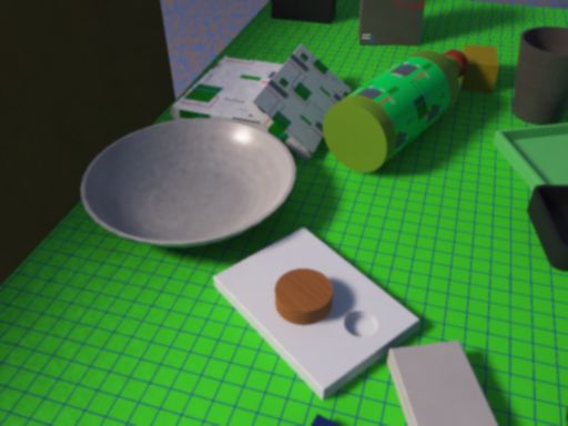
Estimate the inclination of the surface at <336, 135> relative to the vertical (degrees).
0

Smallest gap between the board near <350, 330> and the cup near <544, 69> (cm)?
28

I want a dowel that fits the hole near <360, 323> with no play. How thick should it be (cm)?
2

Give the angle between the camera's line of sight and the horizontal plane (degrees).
40

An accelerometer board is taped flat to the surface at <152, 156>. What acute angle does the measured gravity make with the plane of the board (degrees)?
55

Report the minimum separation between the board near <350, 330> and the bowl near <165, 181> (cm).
2

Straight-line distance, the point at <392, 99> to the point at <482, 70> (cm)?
18

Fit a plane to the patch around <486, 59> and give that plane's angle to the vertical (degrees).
89

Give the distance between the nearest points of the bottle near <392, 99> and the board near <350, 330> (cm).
10

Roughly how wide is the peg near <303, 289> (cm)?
4

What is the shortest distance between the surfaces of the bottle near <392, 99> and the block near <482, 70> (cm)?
1

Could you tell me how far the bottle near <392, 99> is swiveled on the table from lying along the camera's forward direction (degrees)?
41

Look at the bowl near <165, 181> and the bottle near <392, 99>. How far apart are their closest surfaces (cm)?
4

